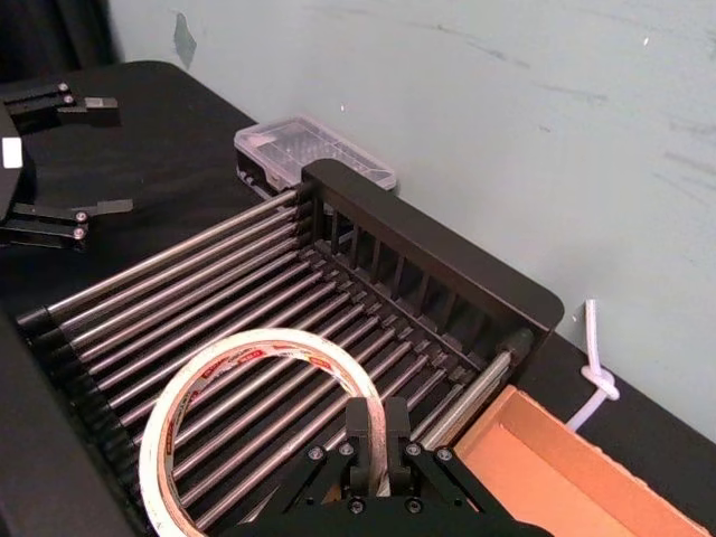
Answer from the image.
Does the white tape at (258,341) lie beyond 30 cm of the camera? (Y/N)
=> N.
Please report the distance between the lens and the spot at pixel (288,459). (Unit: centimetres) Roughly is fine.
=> 26
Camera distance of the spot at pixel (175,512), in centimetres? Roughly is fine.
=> 16
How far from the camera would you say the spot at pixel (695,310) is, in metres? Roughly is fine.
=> 0.28
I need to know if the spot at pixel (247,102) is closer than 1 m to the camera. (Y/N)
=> Y.
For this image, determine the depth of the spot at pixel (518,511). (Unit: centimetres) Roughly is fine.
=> 26
